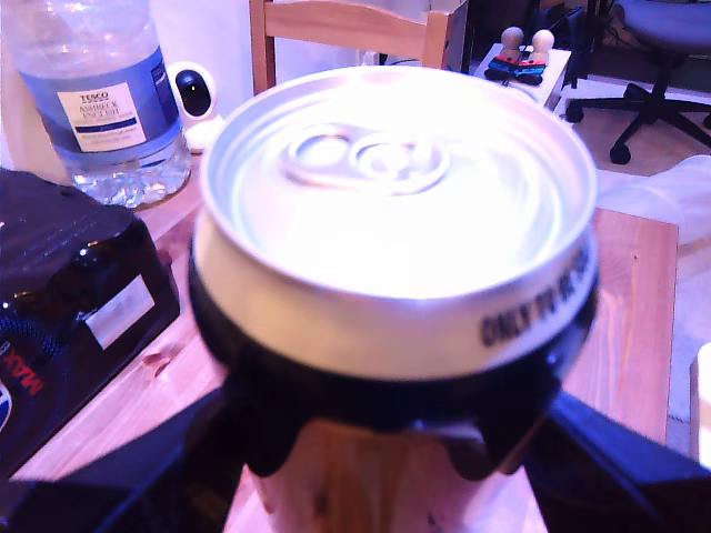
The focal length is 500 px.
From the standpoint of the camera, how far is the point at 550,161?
0.229 ft

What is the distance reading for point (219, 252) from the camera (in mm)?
61

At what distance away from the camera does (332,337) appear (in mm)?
57

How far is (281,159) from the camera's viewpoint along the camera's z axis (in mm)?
68

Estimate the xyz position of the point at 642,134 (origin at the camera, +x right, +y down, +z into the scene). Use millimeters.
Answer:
(1251, -617, 2262)

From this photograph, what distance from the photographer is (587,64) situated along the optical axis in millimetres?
2684

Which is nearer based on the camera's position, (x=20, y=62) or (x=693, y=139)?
(x=20, y=62)

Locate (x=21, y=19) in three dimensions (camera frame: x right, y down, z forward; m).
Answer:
(-0.335, -0.249, 0.490)

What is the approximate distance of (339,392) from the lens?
0.203ft

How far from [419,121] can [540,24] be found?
254.4 cm

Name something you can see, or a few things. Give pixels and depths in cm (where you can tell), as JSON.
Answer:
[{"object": "water bottle", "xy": [94, 93]}, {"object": "top can", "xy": [389, 212], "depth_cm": 6.0}]

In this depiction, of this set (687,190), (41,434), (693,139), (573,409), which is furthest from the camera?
(693,139)

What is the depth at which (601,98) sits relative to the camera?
238.4cm

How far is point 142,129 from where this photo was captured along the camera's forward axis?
22.87 inches

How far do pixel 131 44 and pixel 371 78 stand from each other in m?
0.559

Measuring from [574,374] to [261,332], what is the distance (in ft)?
1.445

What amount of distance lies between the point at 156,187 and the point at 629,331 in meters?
0.566

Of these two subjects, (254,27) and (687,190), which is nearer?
(254,27)
